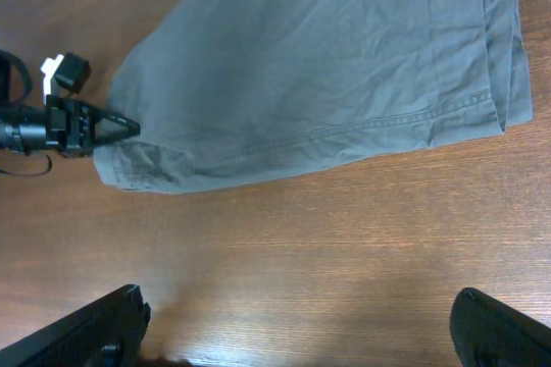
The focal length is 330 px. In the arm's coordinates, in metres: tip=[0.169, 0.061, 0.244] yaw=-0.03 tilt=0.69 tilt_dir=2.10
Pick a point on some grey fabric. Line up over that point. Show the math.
Grey fabric: pixel (274, 90)
Spot straight below the gripper: (402, 251)
Gap right in the image ≈ -0.146 m
Gap up in the image ≈ 0.191 m
Image right, in the arm's axes = (cos(yaw), sin(yaw)) = (cos(-0.03), sin(-0.03)) = (1.000, -0.030)
Image up, in the arm's axes = (-sin(yaw), cos(yaw)) = (0.030, 1.000)
Move = gap right · image right + gap up · image up = -0.146 · (1.000, -0.030) + 0.191 · (0.030, 1.000) = (-0.140, 0.195) m
Goal = tip + move = (0.169, 0.061) + (-0.140, 0.195) = (0.029, 0.256) m
Distance to move = √((-0.140)² + 0.195²) = 0.240 m
Already lined up (within 0.02 m)? 0.240 ≥ 0.02, so no
